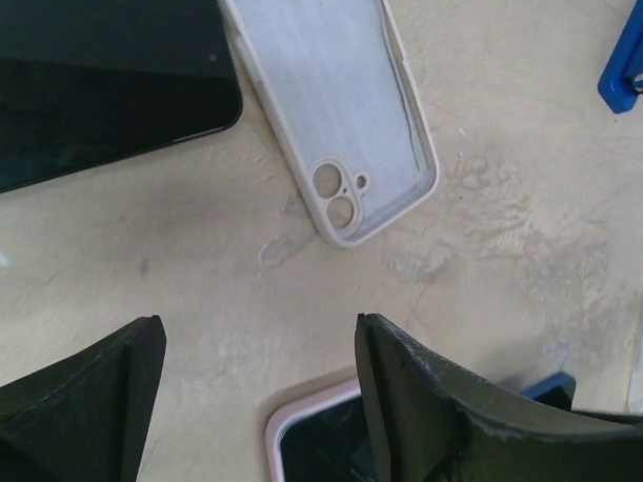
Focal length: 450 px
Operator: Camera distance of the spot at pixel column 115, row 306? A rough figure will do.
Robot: 18 centimetres
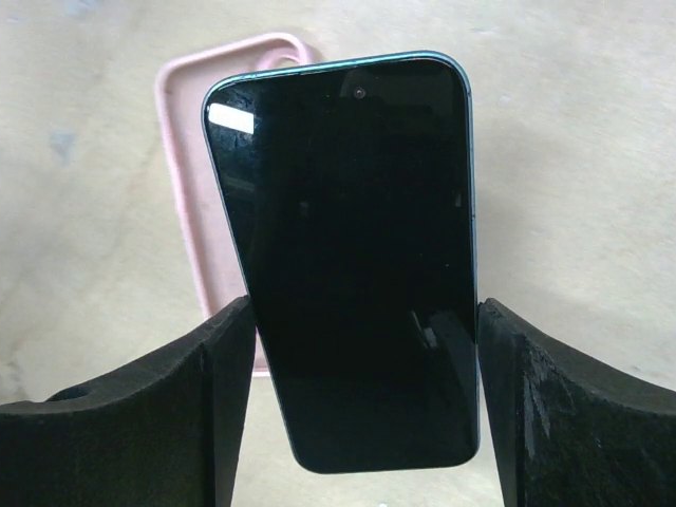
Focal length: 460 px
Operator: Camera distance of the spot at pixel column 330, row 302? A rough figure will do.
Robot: 14 centimetres
